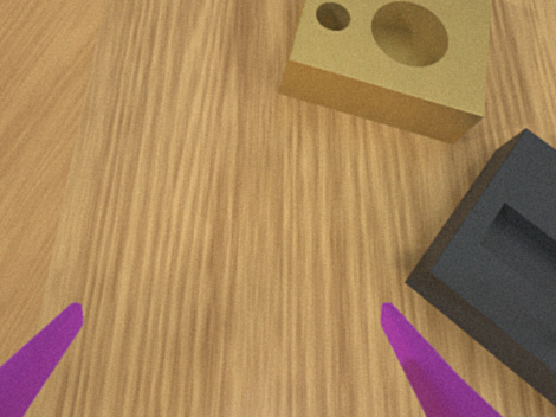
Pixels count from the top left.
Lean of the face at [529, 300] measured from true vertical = 90°
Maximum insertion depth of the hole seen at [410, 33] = 20 mm
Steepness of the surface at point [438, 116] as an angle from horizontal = 90°
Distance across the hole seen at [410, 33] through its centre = 43 mm
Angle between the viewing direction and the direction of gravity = 22°
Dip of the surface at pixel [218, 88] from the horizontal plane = 0°
